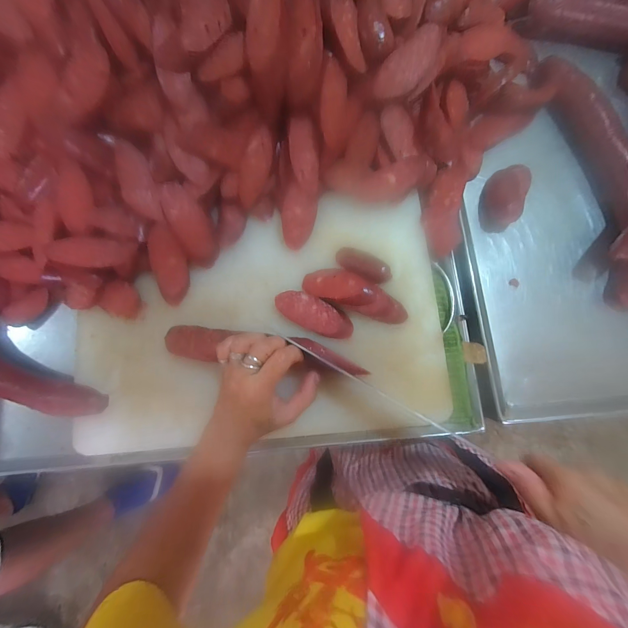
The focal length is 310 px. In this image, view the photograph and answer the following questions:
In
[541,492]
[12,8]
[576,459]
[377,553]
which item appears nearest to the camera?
[377,553]

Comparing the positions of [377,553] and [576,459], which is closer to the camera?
[377,553]

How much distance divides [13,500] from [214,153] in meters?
1.494

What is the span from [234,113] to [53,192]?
0.224m

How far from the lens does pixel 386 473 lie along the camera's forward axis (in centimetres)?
36.2

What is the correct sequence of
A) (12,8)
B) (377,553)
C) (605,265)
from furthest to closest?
(605,265)
(12,8)
(377,553)

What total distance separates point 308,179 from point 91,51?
0.249 metres

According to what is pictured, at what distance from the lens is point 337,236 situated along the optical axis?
1.256 feet

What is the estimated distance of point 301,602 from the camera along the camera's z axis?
0.169m

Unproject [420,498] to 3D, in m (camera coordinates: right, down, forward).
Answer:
(0.095, 0.164, 0.279)

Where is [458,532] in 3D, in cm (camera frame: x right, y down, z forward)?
(11.3, 17.1, 24.4)

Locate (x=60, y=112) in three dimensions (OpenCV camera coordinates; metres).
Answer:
(-0.254, -0.202, 0.314)

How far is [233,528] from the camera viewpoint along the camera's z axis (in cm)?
114.8

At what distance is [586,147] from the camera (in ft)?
1.318

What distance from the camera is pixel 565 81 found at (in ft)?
1.295

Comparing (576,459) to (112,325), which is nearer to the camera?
(112,325)

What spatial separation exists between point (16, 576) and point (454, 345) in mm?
1242

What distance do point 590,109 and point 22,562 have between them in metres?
1.509

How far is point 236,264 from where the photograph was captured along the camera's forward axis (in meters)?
0.393

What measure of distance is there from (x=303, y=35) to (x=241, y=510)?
52.52 inches

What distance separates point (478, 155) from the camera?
39.6 centimetres

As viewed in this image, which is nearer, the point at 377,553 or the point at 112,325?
the point at 377,553

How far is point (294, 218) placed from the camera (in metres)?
0.383
